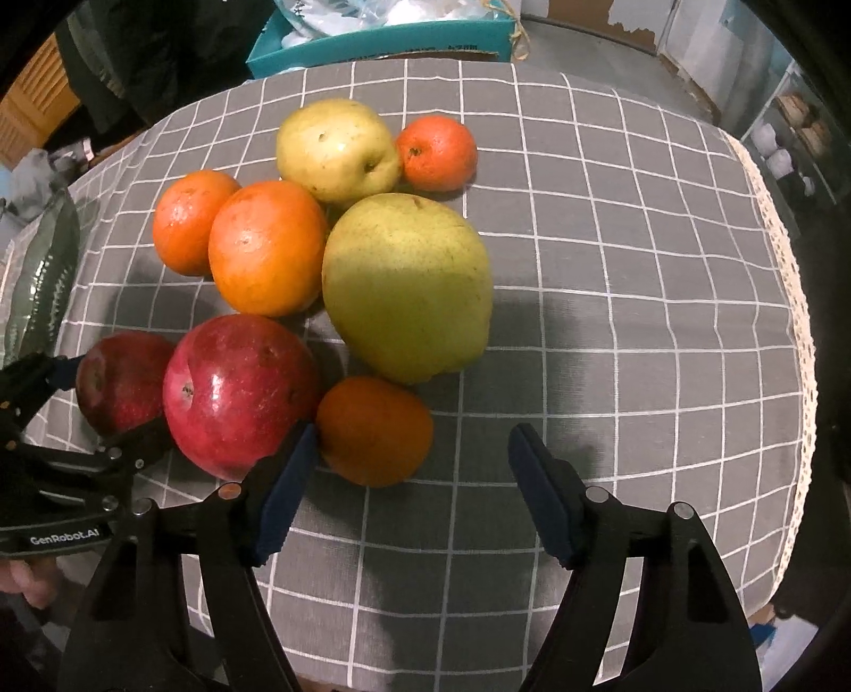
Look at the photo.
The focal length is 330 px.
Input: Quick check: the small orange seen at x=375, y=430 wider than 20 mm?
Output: yes
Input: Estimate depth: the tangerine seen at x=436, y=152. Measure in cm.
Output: 14 cm
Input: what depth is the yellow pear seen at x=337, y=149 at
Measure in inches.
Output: 5 in
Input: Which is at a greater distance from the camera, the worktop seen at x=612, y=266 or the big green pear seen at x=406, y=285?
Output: the worktop
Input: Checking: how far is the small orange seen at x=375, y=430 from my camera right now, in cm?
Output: 11 cm
